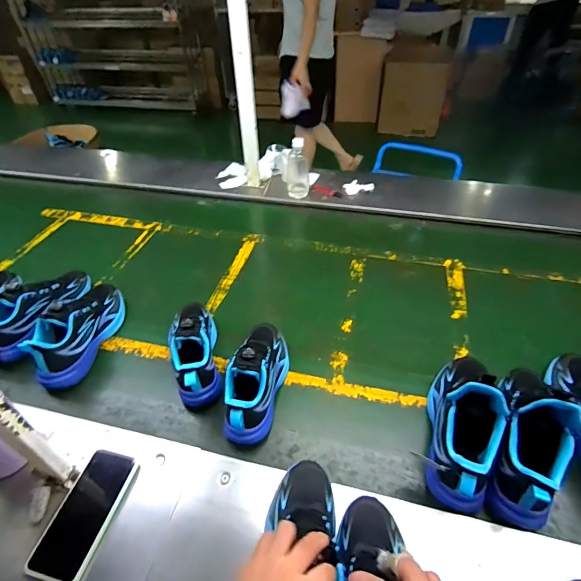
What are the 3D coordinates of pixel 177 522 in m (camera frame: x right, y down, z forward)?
(-0.155, 0.319, 0.515)

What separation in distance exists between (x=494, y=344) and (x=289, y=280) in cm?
45.7

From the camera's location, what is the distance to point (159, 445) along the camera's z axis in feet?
1.95

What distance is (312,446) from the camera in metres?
0.60

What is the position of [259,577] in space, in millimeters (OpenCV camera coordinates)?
(-29, 262, 342)

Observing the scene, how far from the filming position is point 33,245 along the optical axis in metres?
1.04

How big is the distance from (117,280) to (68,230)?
30.6cm

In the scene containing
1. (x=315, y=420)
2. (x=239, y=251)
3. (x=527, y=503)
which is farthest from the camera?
(x=239, y=251)

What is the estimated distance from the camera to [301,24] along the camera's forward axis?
1.81m

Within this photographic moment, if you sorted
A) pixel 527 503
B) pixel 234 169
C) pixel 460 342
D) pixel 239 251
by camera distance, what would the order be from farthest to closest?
pixel 234 169 > pixel 239 251 > pixel 460 342 > pixel 527 503

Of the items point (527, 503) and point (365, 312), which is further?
point (365, 312)

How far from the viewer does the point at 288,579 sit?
34.1 centimetres

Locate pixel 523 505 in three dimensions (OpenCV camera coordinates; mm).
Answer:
(300, 278, 484)

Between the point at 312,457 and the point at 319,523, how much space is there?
0.495 ft

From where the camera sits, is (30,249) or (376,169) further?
(376,169)

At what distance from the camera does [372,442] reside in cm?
61.4

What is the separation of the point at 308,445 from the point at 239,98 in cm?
90.5

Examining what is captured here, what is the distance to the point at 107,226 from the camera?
1088 mm

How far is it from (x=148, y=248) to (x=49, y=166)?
115.4 cm

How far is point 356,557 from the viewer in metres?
0.43

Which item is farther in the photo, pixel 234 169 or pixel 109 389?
pixel 234 169

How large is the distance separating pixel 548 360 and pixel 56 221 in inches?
50.56

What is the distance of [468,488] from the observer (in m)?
0.47
